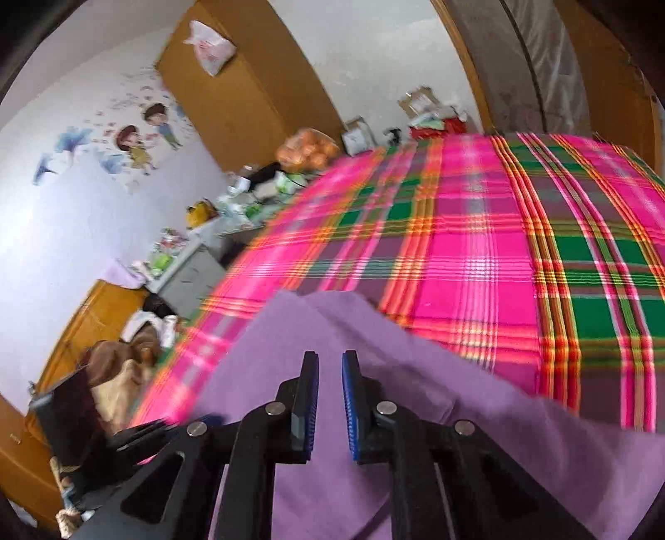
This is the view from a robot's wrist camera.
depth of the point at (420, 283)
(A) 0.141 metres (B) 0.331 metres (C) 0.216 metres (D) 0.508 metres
(C) 0.216 metres
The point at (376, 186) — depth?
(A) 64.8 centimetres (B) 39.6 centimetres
(B) 39.6 centimetres
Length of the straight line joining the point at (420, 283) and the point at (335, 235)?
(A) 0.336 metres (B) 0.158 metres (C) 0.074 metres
(B) 0.158 metres
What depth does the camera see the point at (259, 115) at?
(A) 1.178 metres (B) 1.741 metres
(A) 1.178 metres
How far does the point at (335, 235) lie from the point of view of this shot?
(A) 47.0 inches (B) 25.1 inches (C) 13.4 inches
(C) 13.4 inches
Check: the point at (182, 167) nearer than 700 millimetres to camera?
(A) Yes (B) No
(B) No
